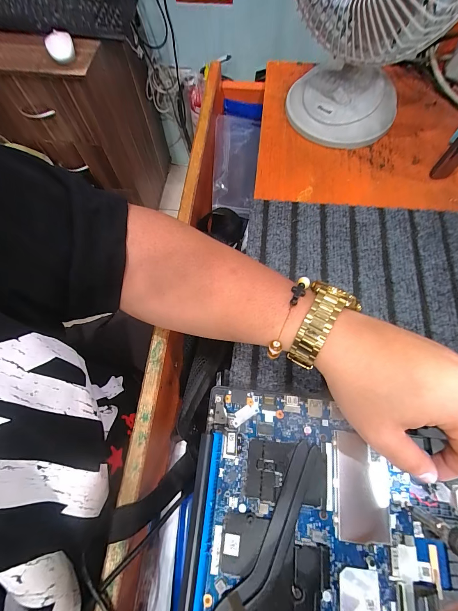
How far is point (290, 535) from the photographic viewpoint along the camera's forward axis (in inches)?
8.59

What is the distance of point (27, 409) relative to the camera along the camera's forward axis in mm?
194

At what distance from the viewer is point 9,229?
0.615ft

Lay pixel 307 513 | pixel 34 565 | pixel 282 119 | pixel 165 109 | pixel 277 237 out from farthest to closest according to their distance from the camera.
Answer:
pixel 165 109, pixel 282 119, pixel 277 237, pixel 307 513, pixel 34 565

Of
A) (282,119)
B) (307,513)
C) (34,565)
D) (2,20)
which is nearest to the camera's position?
(34,565)

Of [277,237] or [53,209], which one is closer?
[53,209]

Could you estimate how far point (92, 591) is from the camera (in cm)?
22.1

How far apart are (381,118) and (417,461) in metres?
0.427

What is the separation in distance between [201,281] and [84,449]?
17.7cm

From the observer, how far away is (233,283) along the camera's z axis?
0.227 metres

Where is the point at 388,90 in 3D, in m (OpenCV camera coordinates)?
(0.226, -0.305, 0.393)

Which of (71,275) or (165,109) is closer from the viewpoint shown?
(71,275)

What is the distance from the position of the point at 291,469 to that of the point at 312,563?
0.064 m

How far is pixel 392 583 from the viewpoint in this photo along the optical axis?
20.8cm

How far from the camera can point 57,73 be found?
2.526ft

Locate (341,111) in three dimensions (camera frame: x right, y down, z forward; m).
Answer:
(0.156, -0.269, 0.383)

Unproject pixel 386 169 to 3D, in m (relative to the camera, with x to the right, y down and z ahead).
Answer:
(0.217, -0.186, 0.379)

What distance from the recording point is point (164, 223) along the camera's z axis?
25.5cm

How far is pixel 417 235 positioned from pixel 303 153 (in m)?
0.187

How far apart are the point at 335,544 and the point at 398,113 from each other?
0.538 meters

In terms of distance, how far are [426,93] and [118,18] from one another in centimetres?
93.5

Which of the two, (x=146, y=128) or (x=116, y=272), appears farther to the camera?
(x=146, y=128)

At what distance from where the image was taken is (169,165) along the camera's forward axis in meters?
1.615
